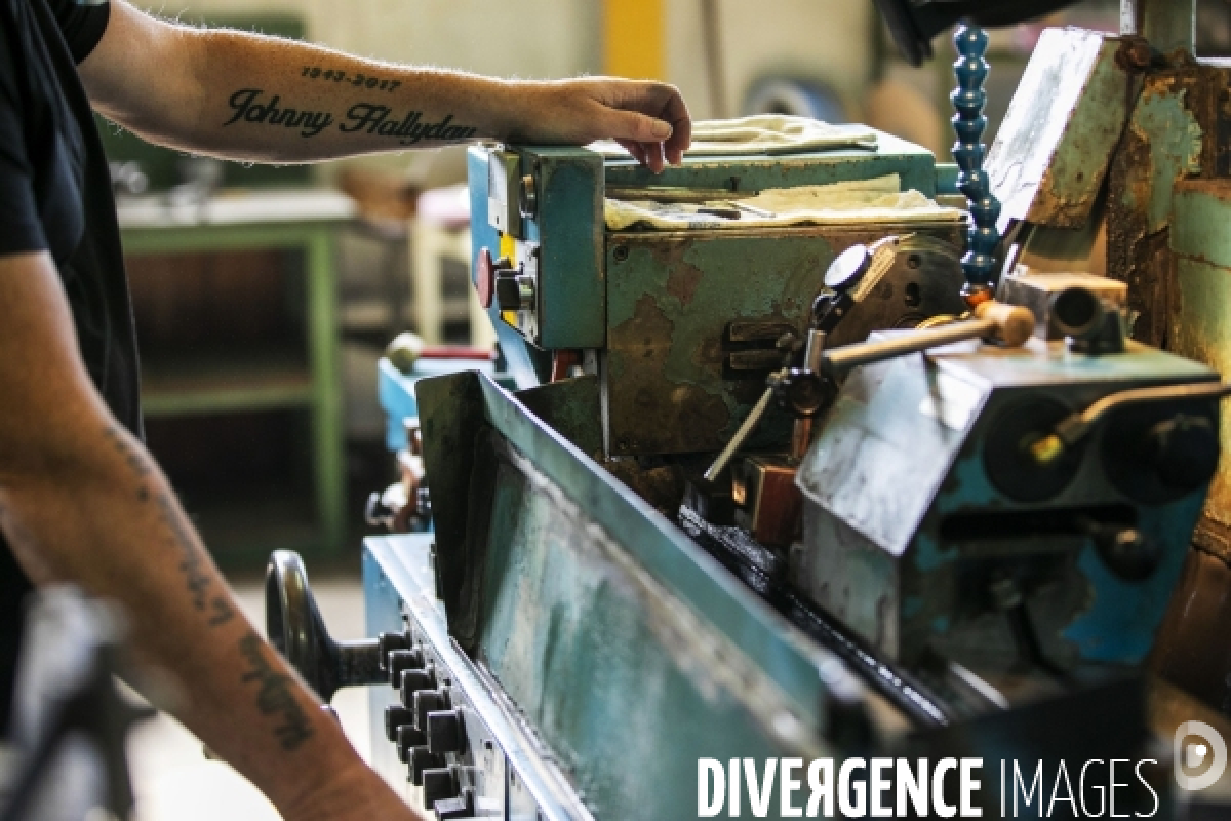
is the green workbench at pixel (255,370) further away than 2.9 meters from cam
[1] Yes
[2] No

[1] Yes

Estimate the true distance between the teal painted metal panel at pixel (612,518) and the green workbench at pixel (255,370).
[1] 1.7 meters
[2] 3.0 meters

[2] 3.0 meters

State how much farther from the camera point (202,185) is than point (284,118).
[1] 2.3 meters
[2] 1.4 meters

[1] 2.3 meters

